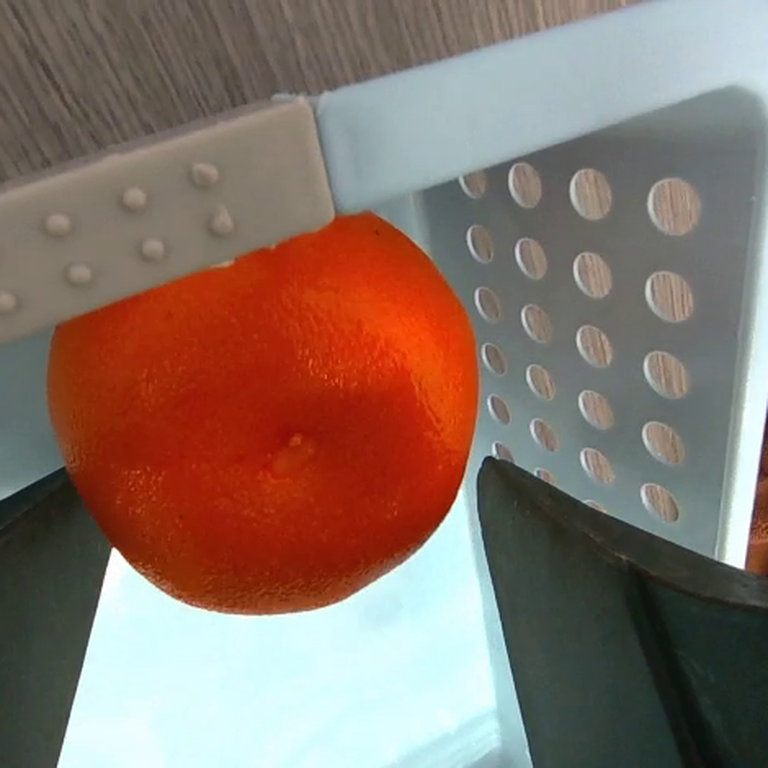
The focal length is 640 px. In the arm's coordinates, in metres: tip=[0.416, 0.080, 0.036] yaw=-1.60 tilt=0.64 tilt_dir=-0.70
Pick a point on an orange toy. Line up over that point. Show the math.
Orange toy: pixel (263, 417)
Spot straight below the gripper: (296, 467)
Error right in the picture ~ -0.022 m
Error up in the picture ~ 0.032 m
Picture right, in the arm's axes = (cos(yaw), sin(yaw)) = (cos(-1.60), sin(-1.60)) = (-0.029, -1.000)
Picture up, in the arm's axes = (-sin(yaw), cos(yaw)) = (1.000, -0.029)
Move = error right * picture right + error up * picture up = -0.022 * (-0.029, -1.000) + 0.032 * (1.000, -0.029) = (0.033, 0.021) m
Target = tip + move = (0.416, 0.080) + (0.033, 0.021) = (0.449, 0.101) m
Distance to move = sqrt(0.033**2 + 0.021**2) = 0.039 m
Already lined up (within 0.02 m)? 0.039 >= 0.02, so no
